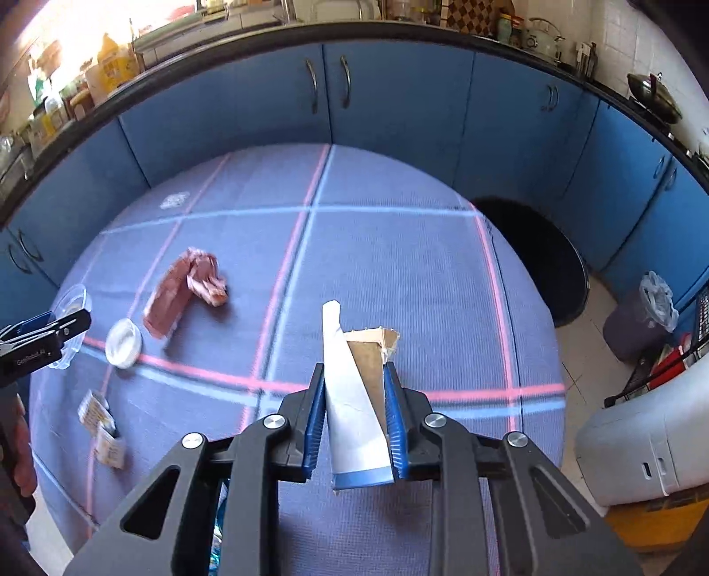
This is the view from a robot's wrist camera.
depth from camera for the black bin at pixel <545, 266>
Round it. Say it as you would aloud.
fourteen inches

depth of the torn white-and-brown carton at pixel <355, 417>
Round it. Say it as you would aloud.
four inches

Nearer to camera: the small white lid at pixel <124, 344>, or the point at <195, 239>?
the small white lid at pixel <124, 344>

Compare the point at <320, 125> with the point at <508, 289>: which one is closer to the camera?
the point at <508, 289>

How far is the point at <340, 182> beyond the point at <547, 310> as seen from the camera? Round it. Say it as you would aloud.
four inches

